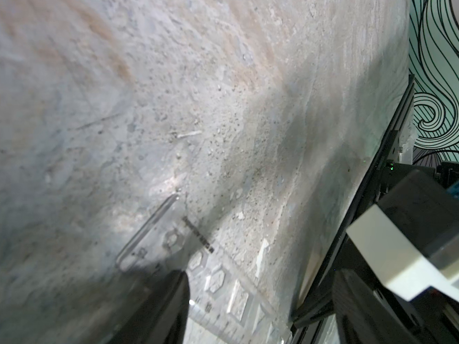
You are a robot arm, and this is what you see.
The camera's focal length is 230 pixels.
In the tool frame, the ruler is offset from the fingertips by 1.7 cm left, 4.2 cm down and 1.6 cm forward.
